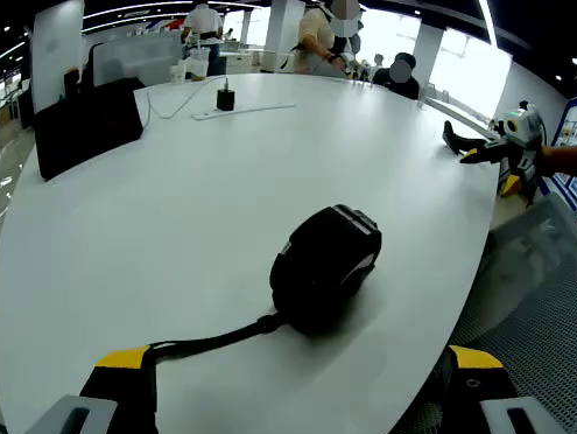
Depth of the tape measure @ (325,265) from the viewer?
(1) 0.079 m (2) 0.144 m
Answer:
2
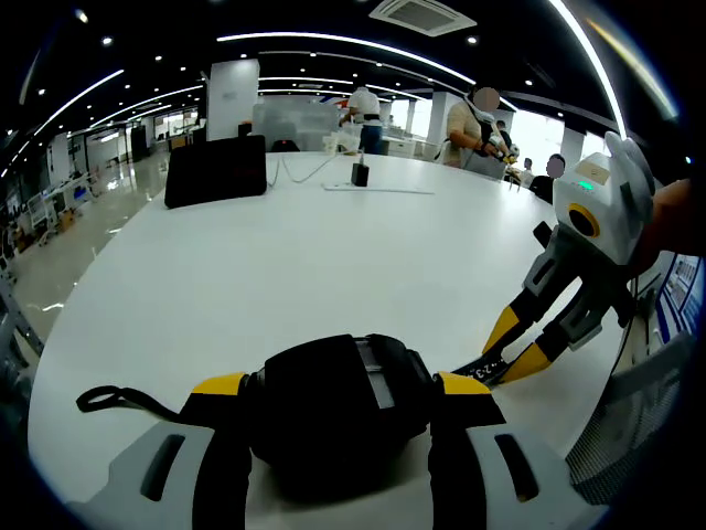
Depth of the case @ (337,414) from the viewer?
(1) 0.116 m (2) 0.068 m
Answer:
2
